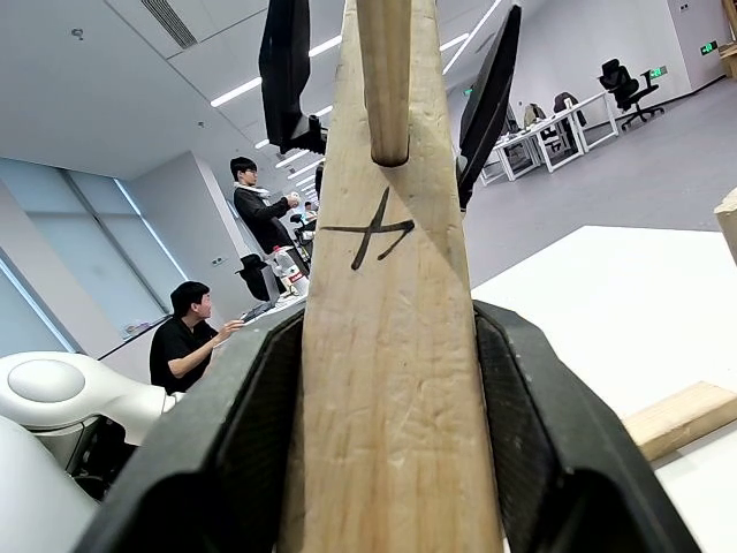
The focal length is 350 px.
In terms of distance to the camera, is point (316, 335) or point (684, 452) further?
point (684, 452)

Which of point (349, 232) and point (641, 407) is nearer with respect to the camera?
point (349, 232)

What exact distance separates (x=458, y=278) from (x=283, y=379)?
0.151ft

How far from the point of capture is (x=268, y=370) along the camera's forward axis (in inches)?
2.59

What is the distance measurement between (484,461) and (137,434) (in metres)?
0.31

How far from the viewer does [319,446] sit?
71 mm

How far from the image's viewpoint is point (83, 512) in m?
0.18

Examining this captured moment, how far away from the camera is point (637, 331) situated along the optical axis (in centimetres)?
43.5

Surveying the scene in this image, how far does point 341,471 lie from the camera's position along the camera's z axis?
2.71 inches

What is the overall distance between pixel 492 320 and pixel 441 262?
0.02 metres

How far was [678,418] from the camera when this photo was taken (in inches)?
11.21

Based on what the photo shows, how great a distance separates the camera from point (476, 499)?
6.6 cm

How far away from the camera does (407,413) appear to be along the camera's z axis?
72 mm

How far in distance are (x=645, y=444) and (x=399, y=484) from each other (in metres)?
0.31

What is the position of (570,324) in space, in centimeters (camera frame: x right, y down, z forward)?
(28.2, 4.6, 52.2)

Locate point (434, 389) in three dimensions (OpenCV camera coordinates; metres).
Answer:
(0.011, 0.020, 0.074)

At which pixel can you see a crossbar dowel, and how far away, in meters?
[387, 81], 0.079 meters

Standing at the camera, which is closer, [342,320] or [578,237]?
[342,320]
